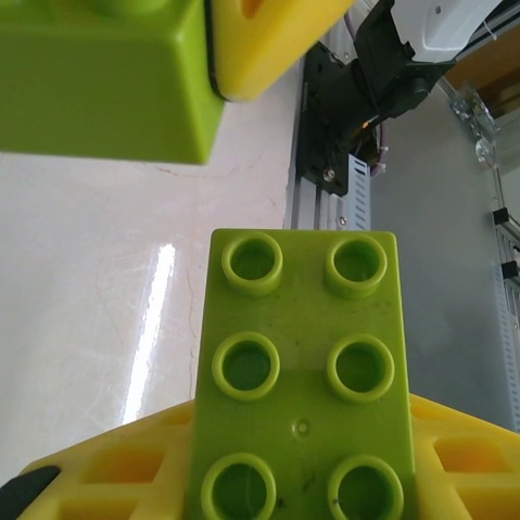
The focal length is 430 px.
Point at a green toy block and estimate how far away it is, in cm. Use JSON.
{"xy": [301, 430], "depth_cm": 5.9}
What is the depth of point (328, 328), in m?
0.065
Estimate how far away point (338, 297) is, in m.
0.067
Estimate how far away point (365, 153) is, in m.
0.533
